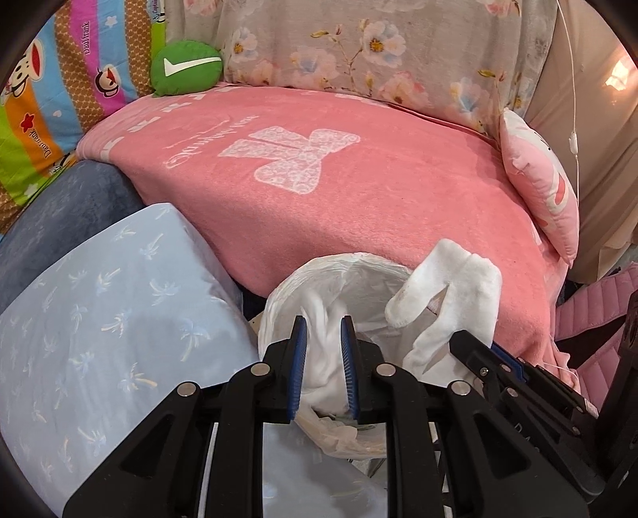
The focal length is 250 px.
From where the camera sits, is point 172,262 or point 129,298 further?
point 172,262

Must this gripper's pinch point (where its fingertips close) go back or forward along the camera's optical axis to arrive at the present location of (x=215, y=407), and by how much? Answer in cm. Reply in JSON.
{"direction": "back", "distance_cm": 6.9}

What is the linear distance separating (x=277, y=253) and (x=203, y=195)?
16.6cm

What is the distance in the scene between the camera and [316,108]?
0.61 m

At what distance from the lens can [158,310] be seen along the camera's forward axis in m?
0.25

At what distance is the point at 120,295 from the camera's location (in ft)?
0.82

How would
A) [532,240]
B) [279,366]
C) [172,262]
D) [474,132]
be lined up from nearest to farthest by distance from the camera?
[279,366]
[172,262]
[532,240]
[474,132]

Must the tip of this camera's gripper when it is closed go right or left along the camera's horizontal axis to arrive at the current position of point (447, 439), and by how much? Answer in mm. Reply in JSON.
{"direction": "right", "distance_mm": 37}

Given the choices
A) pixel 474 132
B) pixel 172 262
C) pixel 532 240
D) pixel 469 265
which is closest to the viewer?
pixel 469 265

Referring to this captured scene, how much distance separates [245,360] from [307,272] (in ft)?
0.41

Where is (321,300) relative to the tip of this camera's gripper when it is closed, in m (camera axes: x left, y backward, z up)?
(0.005, -0.216, -0.022)

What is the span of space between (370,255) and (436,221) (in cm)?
13.0

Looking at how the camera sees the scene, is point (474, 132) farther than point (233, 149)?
Yes

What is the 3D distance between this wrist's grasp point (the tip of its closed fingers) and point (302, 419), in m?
0.12

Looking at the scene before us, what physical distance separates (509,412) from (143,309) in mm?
360

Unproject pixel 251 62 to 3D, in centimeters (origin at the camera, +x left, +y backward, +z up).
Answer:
(30.6, -73.9, 82.2)

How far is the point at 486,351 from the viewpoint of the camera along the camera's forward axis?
11.6 cm

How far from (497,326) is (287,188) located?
384 mm

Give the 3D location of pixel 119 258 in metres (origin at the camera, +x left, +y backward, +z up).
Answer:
(0.325, -0.288, 0.004)

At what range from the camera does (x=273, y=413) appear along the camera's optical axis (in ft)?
0.21

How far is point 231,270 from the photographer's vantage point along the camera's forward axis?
47.4 centimetres

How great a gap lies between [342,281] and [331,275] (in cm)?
2.3

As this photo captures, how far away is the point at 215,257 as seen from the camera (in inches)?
16.85

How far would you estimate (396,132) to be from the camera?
0.55 m

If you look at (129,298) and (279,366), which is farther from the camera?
(129,298)

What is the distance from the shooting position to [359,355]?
0.09 meters

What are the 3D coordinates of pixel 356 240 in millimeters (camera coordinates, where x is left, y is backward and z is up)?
(-42, -321, 26)
